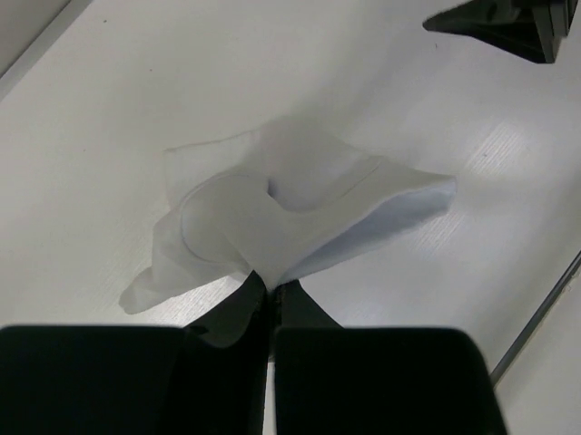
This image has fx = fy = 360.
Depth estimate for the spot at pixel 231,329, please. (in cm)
7.5 cm

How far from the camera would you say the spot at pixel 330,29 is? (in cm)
45.8 cm

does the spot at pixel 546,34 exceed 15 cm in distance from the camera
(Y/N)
Y

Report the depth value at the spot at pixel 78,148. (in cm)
42.1 cm

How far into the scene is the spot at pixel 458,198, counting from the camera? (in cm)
47.5 cm

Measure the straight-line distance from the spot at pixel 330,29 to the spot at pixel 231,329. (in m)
0.474 m

